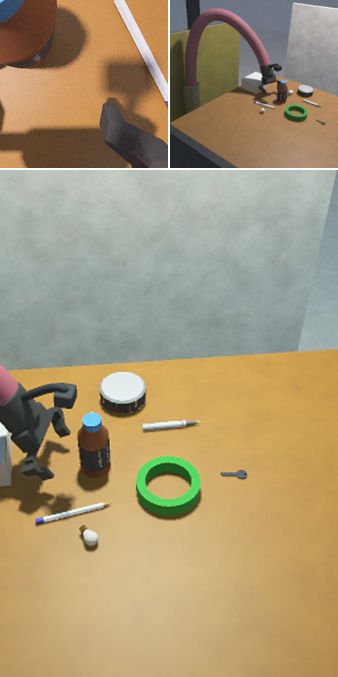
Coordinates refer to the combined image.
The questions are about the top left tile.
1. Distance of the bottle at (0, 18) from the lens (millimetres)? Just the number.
56
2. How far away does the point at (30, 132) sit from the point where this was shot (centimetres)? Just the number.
16.1
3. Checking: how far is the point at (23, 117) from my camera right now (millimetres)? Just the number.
159
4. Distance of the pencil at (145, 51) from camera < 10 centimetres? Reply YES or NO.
NO
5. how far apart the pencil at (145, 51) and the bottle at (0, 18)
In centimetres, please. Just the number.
13.6
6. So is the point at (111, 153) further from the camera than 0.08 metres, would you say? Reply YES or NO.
YES
